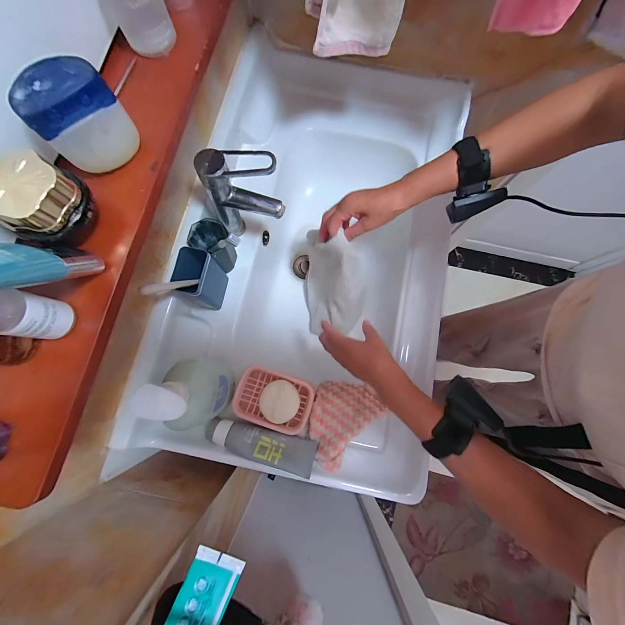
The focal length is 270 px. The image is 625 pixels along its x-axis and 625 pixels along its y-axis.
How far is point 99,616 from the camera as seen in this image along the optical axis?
0.227 meters

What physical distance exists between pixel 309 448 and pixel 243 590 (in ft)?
1.305

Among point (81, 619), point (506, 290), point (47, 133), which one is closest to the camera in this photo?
point (47, 133)

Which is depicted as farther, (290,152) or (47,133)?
(290,152)

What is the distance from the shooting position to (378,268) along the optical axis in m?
0.617

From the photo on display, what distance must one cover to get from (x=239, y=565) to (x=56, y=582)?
0.161 metres

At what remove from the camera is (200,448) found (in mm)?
418

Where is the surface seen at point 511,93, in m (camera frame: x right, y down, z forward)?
(0.418, -0.461, 0.574)

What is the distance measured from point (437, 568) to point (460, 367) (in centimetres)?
88.8

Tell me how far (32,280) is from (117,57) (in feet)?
0.778

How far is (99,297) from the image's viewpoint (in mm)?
222

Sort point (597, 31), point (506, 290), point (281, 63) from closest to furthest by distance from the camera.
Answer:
point (597, 31), point (281, 63), point (506, 290)

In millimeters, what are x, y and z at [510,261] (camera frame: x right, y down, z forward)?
(968, -250, 1336)

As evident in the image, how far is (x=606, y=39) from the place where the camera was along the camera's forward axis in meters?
0.368

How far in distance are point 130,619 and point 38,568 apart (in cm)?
10.2

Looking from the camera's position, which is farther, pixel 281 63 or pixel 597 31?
pixel 281 63

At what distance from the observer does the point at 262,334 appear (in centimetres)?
58.4

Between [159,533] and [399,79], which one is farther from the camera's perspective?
[399,79]

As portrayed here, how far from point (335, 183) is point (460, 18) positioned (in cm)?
34.0

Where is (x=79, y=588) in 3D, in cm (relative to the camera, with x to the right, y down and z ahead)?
(-20.9, 24.7, 24.4)

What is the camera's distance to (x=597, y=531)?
0.841ft

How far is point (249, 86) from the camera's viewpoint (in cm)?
55.8

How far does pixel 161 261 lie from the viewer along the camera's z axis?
42.0 cm
